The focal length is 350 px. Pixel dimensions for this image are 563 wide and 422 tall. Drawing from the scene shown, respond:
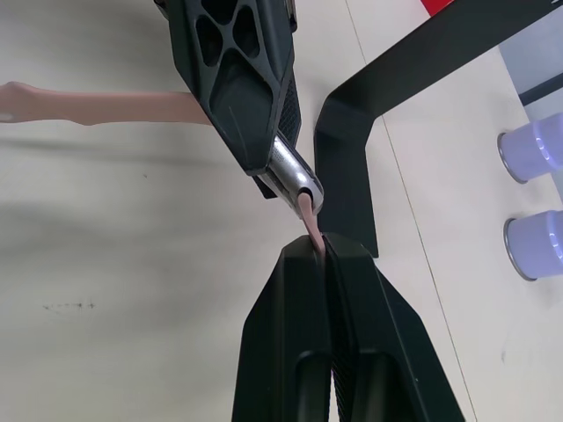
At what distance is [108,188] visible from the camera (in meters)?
0.16

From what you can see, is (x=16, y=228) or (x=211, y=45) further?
(x=16, y=228)

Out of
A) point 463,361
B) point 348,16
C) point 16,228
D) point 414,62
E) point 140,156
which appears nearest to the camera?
point 16,228

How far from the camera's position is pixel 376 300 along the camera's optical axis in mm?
65

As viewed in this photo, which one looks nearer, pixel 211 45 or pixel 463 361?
pixel 211 45

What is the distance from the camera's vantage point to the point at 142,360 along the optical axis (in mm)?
147

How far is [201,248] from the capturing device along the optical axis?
0.18m

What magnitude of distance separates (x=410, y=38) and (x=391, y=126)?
0.12m

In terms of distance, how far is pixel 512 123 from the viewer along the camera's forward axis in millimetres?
513

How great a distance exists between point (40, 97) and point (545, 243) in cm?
44.8

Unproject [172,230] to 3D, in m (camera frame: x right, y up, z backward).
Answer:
(-0.053, -0.010, -0.171)

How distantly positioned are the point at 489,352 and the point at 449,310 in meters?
0.06

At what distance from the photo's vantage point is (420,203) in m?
0.31

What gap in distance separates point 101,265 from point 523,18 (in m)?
0.24

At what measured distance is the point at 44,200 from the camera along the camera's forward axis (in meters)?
0.14

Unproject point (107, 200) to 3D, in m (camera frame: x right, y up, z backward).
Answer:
(-0.080, 0.005, -0.159)

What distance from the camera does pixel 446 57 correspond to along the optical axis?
21.0 cm

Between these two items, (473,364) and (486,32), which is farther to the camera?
(473,364)

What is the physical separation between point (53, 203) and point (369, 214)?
0.663 feet

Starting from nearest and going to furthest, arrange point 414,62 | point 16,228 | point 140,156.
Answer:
point 16,228
point 140,156
point 414,62

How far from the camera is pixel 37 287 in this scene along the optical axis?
5.30 inches

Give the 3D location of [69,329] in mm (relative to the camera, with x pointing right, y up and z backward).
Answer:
(-84, -47, -136)

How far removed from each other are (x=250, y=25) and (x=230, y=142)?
0.03m
